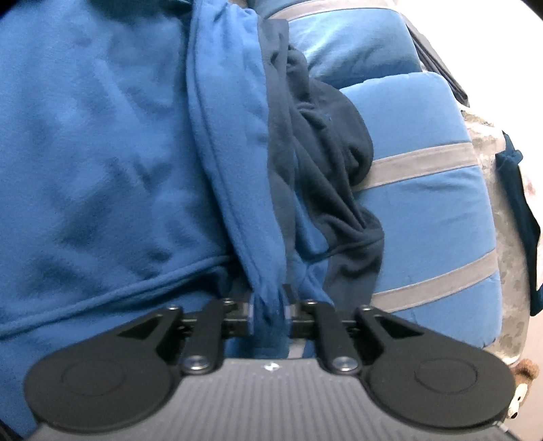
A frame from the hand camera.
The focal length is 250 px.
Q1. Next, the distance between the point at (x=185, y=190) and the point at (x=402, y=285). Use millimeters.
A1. That's roughly 367 millimeters.

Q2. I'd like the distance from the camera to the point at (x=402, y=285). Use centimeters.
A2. Depth: 38.0 centimeters.

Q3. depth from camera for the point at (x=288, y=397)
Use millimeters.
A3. 46 millimeters or so.

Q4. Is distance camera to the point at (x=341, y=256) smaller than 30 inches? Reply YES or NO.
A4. YES

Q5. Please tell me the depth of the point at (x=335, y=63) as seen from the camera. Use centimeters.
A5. Close to 37.8 centimeters.

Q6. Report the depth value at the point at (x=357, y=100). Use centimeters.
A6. Depth: 38.1 centimeters.

